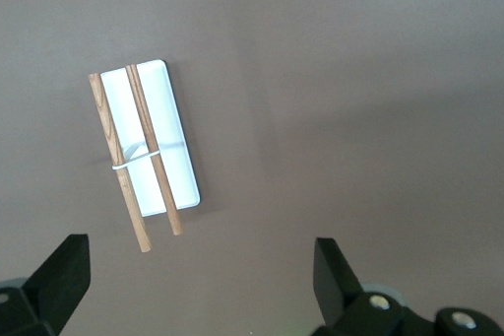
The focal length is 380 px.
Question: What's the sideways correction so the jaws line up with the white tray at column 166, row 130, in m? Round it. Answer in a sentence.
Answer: Measured sideways from the fingers, the position of the white tray at column 166, row 130 is 0.08 m left.

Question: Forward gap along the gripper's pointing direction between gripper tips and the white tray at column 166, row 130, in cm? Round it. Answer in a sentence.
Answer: The white tray at column 166, row 130 lies ahead of the gripper tips, along the gripper axis, by 43 cm.

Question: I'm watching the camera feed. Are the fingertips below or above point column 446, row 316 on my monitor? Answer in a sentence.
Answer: The fingertips appear above point column 446, row 316 in the photo.

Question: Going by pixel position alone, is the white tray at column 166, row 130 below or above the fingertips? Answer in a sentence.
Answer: In the picture, the white tray at column 166, row 130 is above the fingertips.

